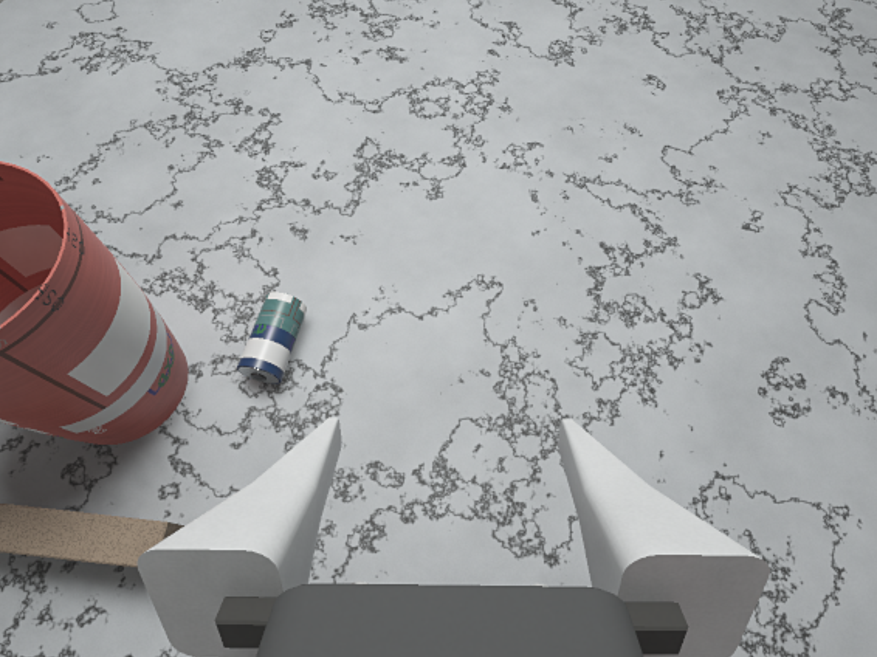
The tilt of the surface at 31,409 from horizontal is 88°.
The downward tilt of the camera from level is 63°.
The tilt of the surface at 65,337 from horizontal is 89°.
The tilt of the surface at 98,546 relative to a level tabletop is 0°.
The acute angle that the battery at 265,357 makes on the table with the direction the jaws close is 79°.
